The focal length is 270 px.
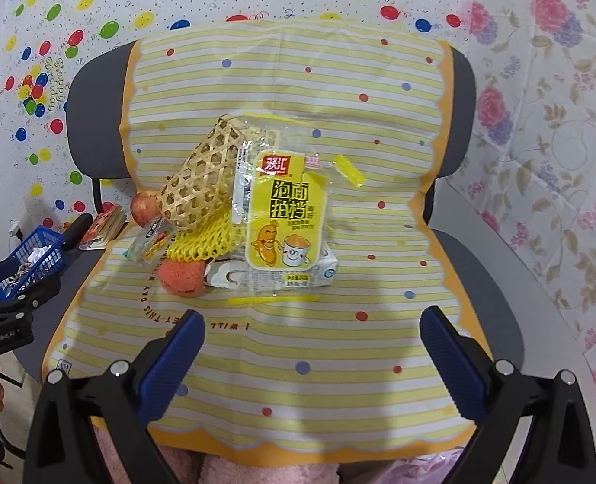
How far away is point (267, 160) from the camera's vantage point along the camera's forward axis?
0.857ft

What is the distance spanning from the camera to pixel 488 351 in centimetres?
24.2

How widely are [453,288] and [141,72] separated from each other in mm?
620

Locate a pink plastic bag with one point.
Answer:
(411, 483)

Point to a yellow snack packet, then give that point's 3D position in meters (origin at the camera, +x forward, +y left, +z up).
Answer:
(286, 215), at (0.275, 0.012, 0.027)

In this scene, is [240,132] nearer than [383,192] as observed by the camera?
Yes

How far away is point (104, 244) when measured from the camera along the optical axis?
15.35 inches

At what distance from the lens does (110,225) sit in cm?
41.3

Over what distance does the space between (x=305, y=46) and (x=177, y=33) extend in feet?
0.740

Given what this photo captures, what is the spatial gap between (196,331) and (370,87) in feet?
1.353

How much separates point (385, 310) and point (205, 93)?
16.09 inches

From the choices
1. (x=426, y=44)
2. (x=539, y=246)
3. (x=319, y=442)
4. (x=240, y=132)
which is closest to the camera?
(x=319, y=442)

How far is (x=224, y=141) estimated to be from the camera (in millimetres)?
275

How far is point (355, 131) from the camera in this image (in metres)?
0.395

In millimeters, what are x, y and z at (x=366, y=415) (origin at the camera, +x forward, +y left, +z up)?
(209, -63, -166)

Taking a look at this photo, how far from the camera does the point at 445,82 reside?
340 mm

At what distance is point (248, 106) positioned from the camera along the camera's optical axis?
14.55 inches

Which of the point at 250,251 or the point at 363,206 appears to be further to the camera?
the point at 363,206

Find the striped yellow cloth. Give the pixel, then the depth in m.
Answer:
(312, 349), 0.266 m

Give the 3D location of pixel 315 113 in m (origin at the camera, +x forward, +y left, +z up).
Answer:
(0.380, -0.026, 0.199)
